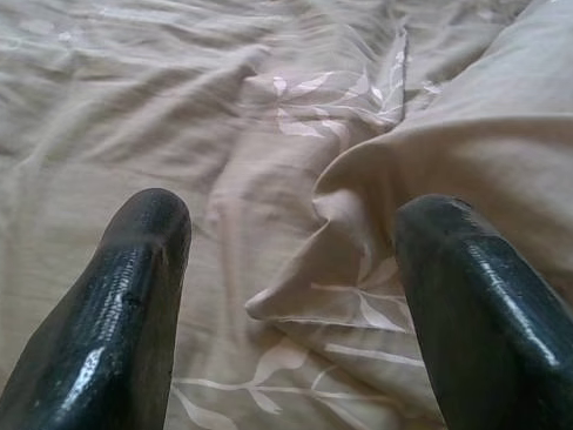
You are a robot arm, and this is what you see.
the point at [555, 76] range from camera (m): 0.287
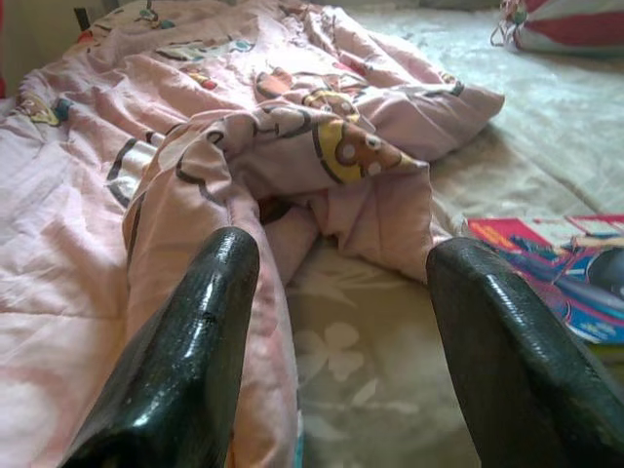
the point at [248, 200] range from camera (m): 0.226
